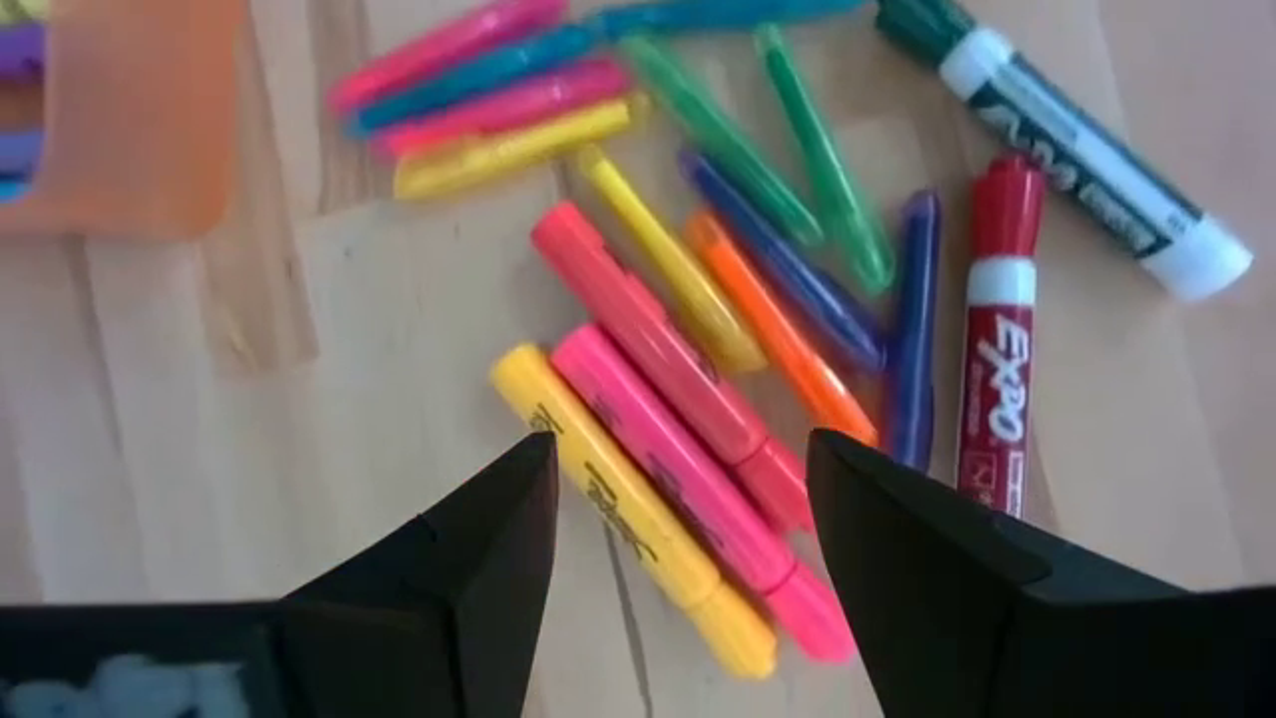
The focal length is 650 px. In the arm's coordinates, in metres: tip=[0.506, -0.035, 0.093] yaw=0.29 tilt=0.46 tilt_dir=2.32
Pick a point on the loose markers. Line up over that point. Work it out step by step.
Loose markers: at (678, 399)
Where the gripper would land: (729, 433)
Error right in the picture ~ -0.015 m
Error up in the picture ~ 0.010 m
Picture right, in the arm's axes = (cos(yaw), sin(yaw)) = (cos(0.29), sin(0.29)) = (0.958, 0.286)
Picture up, in the arm's axes = (-sin(yaw), cos(yaw)) = (-0.286, 0.958)
Move = error right * picture right + error up * picture up = -0.015 * (0.958, 0.286) + 0.010 * (-0.286, 0.958) = (-0.017, 0.005) m
New position = tip + move = (0.506, -0.035) + (-0.017, 0.005) = (0.489, -0.030) m
Length of the move = sqrt((-0.017)**2 + 0.005**2) = 0.018 m
Lined up already (within 0.02 m)? 0.018 < 0.02, so yes
